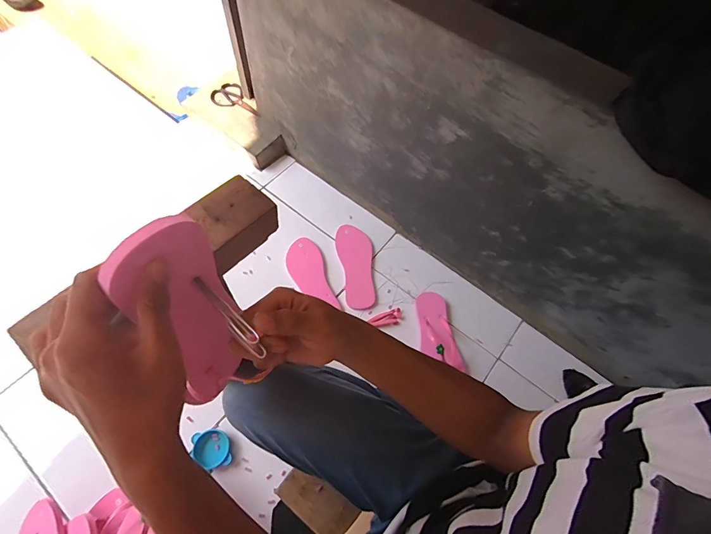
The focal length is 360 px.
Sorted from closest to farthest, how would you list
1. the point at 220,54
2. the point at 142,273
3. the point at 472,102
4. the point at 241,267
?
1. the point at 142,273
2. the point at 472,102
3. the point at 241,267
4. the point at 220,54

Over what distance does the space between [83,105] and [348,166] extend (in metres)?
1.159

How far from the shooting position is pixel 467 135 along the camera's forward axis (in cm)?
64.1

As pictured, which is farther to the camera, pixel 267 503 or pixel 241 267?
pixel 241 267

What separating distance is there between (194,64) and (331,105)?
35.09 inches

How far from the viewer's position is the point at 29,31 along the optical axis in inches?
58.15

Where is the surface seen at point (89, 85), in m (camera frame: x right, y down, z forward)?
(-0.998, -0.682, 1.337)

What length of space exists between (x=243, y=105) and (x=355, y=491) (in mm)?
1055

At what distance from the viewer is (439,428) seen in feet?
1.323

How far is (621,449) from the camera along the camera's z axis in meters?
0.243

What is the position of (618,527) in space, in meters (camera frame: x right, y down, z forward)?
(0.150, 0.149, 0.203)

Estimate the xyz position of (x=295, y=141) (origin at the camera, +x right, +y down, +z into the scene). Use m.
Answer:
(-0.174, -0.365, 1.035)

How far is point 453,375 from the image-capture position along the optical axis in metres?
0.408

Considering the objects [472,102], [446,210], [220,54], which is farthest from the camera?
[220,54]

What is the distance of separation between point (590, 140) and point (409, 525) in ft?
1.893

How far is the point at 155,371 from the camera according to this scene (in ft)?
0.740

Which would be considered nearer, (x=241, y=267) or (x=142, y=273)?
(x=142, y=273)

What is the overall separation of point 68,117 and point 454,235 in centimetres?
155.6

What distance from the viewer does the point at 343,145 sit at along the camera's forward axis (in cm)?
90.3

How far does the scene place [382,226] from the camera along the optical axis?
998mm

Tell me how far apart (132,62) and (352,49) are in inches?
48.54

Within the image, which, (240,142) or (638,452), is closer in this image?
(638,452)

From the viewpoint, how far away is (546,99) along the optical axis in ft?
1.722
